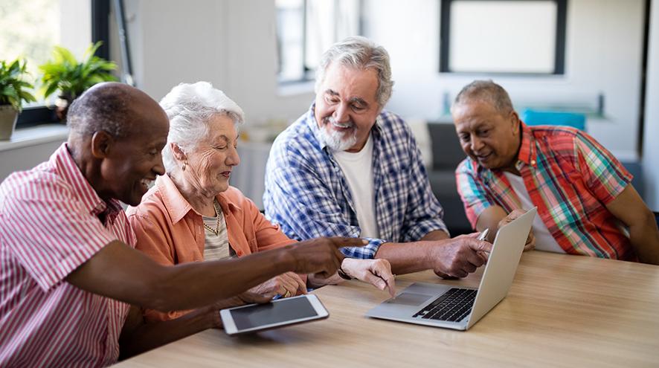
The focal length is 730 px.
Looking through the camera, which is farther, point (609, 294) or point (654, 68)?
point (654, 68)

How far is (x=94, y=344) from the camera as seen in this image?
1.58 m

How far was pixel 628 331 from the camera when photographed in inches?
65.7

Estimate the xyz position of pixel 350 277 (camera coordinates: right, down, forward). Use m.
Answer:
(0.06, 0.26, 2.03)

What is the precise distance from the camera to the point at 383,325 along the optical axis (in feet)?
5.41

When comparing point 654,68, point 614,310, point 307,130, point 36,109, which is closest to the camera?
point 614,310

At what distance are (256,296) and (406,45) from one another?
22.4 ft

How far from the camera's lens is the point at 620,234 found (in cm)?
258

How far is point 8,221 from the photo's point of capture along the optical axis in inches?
53.9

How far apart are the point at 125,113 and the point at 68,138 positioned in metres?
0.15

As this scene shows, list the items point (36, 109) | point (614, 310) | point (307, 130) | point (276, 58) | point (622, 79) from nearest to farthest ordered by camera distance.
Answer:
point (614, 310) < point (307, 130) < point (36, 109) < point (276, 58) < point (622, 79)

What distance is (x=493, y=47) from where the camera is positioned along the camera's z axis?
26.2 feet

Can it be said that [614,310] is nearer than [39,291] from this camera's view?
No

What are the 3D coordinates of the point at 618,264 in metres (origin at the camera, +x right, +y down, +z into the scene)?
(0.91, 0.25, 2.29)

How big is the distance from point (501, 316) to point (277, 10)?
15.8 ft

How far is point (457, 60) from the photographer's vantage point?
810cm

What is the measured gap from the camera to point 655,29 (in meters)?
4.93

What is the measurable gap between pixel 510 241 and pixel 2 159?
2167 mm

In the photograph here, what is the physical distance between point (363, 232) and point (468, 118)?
533 millimetres

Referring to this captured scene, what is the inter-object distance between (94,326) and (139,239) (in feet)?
0.95

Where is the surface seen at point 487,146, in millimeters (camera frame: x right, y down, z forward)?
(541, -130, 2490)

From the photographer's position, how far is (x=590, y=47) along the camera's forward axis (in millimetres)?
7535

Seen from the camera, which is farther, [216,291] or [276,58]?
[276,58]
